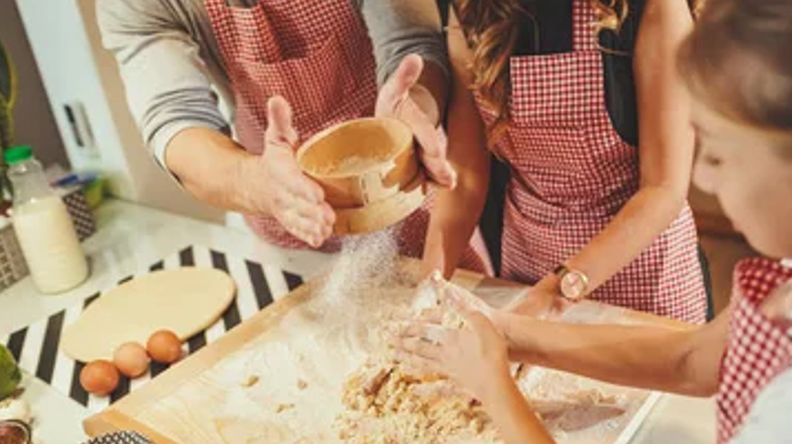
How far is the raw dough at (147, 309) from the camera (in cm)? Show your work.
Edge pixels: (61, 334), (236, 289)
Real span: about 38.1 cm
Apparent span = sqrt((236 - 61)^2 + (334 - 289)^2) = 181 px
Focal length: about 790 px
Depth = focal length * real span / apparent span = 790 * 38.1 / 181 = 166.3 cm
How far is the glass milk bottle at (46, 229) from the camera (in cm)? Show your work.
Edge pixels: (12, 146), (68, 291)
Real span: about 37.5 cm
Apparent span = sqrt((68 - 12)^2 + (291 - 146)^2) = 155 px
Depth = focal length * real span / apparent span = 790 * 37.5 / 155 = 191.1 cm
